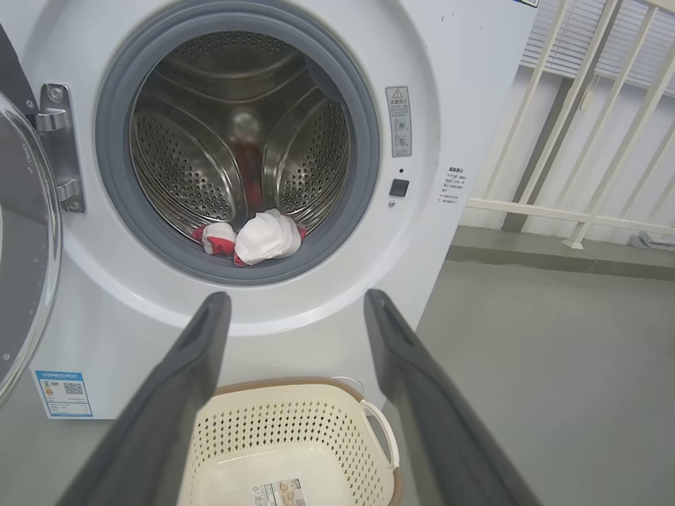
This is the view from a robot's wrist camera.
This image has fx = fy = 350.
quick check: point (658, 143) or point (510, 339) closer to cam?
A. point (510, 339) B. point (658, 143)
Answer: A.
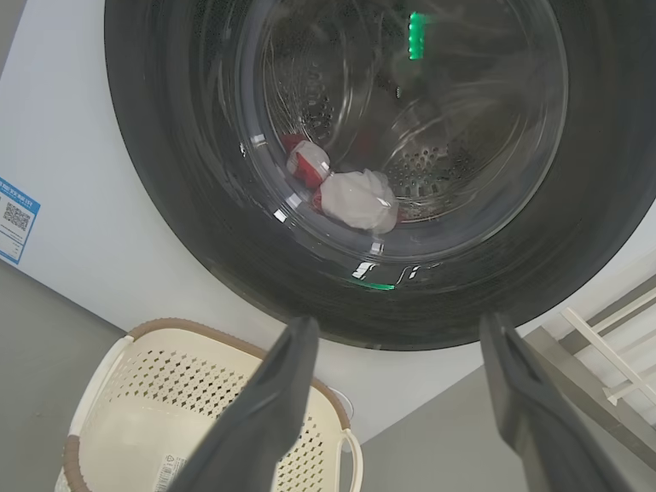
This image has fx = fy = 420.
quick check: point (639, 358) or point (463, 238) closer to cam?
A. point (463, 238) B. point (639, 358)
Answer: A.
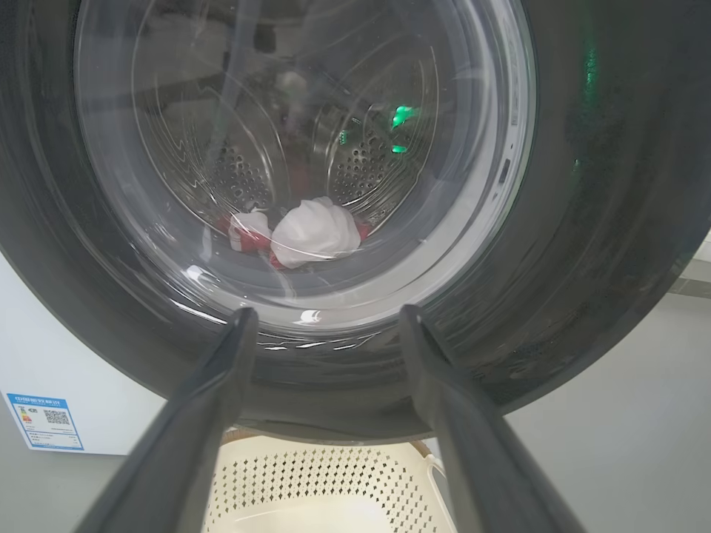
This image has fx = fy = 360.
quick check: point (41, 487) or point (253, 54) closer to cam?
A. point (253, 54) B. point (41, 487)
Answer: A.
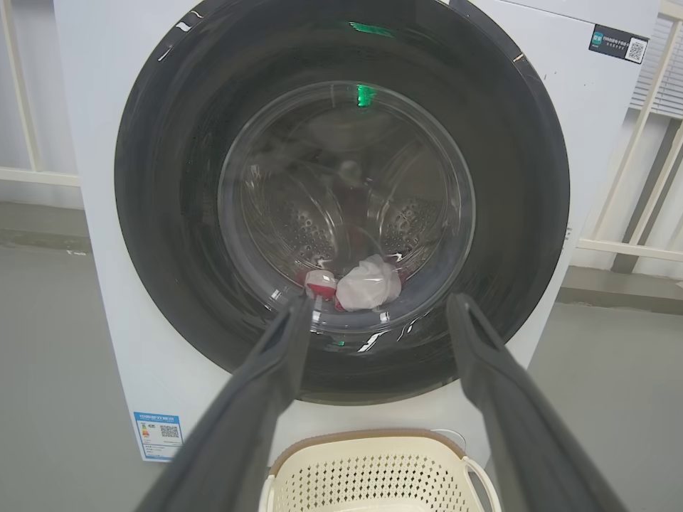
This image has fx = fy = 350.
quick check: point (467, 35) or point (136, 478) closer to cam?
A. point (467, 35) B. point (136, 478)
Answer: A.
